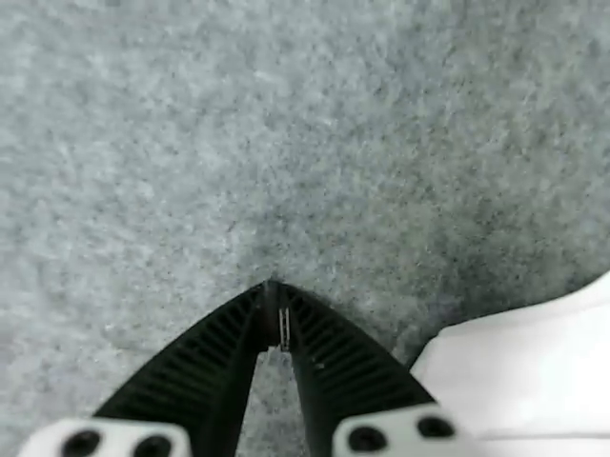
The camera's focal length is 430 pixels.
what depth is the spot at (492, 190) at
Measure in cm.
11.7

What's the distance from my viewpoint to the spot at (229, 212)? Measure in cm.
11.5

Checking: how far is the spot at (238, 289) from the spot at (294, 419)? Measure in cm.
4.7

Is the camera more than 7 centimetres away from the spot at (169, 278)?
Yes.

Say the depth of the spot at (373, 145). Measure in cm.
11.2

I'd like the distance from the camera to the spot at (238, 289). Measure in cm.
12.2

